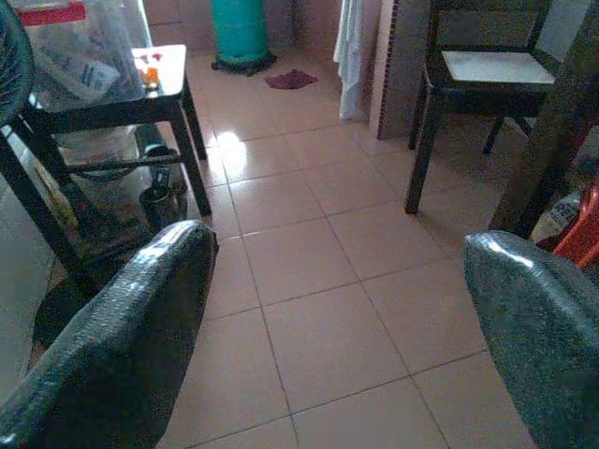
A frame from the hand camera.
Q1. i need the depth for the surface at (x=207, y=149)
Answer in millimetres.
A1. Around 1483 millimetres.

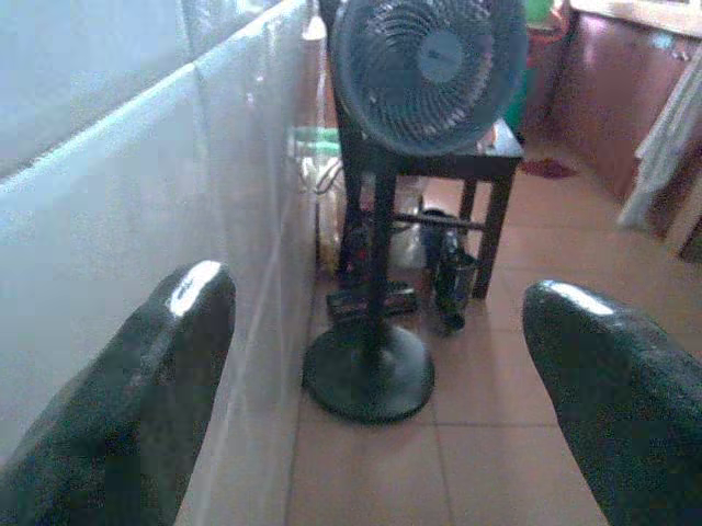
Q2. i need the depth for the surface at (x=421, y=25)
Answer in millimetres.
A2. Around 514 millimetres.

